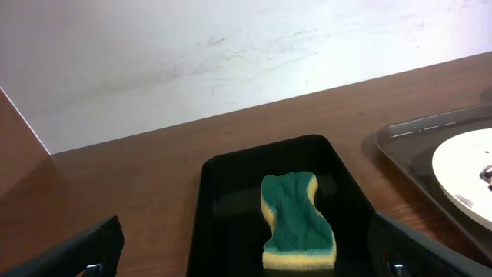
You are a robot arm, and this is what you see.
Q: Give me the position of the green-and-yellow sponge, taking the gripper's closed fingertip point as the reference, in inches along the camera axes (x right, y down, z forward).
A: (2.0, 2.7, 5.3)
